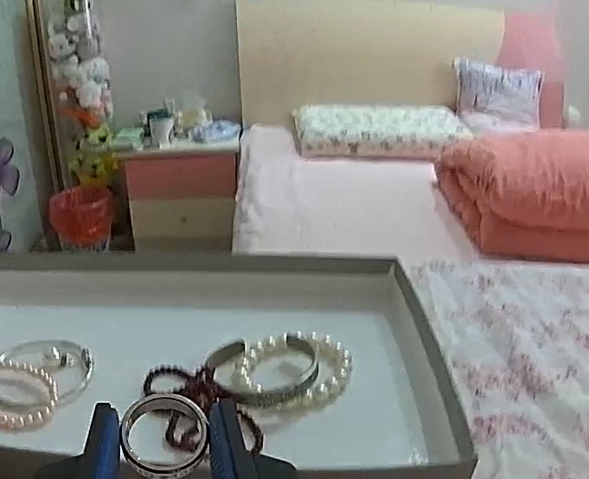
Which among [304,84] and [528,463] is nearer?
[528,463]

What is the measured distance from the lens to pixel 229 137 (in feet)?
6.785

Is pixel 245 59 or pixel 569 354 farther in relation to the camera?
pixel 245 59

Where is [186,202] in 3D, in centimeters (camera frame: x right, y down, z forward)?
(-41.8, -14.5, 205.0)

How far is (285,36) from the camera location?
82.80 inches

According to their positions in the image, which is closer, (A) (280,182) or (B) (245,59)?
(A) (280,182)

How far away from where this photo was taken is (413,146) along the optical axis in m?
1.848

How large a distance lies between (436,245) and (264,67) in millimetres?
1227

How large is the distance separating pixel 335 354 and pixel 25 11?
7.345 feet

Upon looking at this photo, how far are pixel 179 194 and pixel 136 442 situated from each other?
1.844m

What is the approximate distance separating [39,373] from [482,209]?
3.912ft

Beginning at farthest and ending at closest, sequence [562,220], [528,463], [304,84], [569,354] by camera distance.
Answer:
[304,84]
[562,220]
[569,354]
[528,463]

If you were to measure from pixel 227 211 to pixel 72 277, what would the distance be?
5.538 feet

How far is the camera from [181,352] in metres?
0.331

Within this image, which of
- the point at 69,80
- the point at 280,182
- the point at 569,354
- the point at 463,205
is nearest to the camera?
the point at 569,354

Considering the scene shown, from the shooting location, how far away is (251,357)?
0.318 meters

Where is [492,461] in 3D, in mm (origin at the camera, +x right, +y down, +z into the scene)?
(111, 111, 252)

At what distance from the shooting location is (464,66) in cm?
210.2

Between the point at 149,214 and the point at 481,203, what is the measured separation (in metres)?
1.311

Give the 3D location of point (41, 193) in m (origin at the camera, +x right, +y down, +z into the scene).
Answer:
(-1.095, -0.219, 2.152)

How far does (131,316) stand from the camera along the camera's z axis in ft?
1.196

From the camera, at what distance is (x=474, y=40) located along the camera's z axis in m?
2.133

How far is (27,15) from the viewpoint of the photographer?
194.8cm
